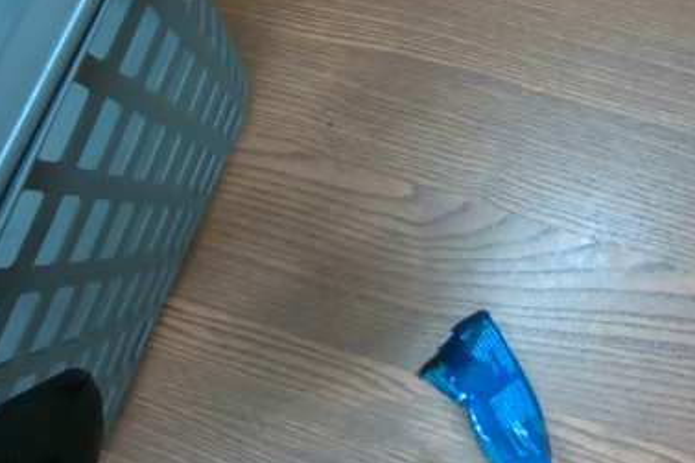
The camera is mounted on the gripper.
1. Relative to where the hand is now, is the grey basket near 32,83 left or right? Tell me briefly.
My answer: left.
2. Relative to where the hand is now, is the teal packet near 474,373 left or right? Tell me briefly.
My answer: right.
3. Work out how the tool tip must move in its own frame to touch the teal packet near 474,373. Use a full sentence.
Move 4.3 cm to the right, 19.7 cm down and 22.0 cm forward.
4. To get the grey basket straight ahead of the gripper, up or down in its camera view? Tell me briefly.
Shift up, then it points at the grey basket.
